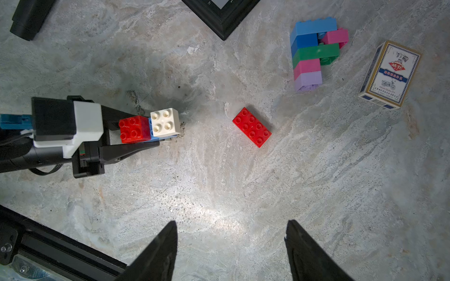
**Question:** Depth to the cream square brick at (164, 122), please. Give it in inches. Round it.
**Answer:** The depth is 9 inches.

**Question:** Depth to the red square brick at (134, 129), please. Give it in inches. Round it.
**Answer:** The depth is 9 inches.

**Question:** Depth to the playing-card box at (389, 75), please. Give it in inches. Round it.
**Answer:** The depth is 10 inches.

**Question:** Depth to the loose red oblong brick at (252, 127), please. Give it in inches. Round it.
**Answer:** The depth is 10 inches.

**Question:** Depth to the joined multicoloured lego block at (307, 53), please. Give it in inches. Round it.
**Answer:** The depth is 10 inches.

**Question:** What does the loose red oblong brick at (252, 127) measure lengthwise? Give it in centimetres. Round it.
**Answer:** Maybe 6 centimetres.

